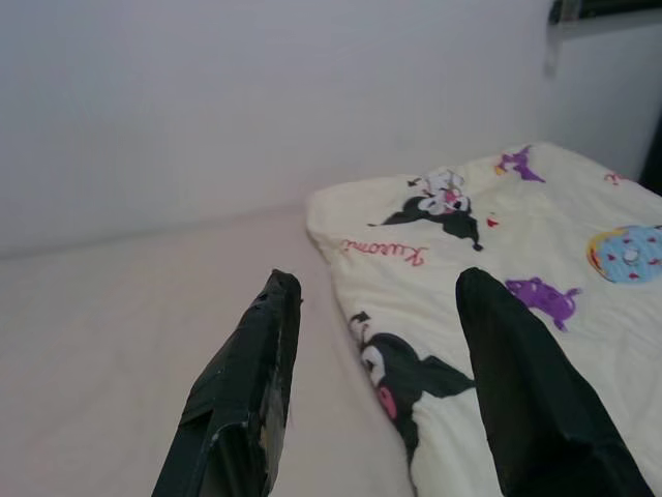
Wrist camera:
[request] Tell me the distance from the viewpoint to the spot at pixel (593, 230). Measure in mm. Return JSON.
[reply] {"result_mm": 740}
[request] Tell me how far into the scene the spot at pixel (451, 344) sits, measured from the camera. Measure in mm. Return JSON.
[reply] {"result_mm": 554}
[request] Estimate the distance between the camera and the spot at pixel (319, 395). Measure in mm. Return JSON.
[reply] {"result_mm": 564}
[request] What is the direct line distance between the spot at pixel (319, 395) and the spot at pixel (21, 296) (mm)? Return JSON.
[reply] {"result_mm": 629}
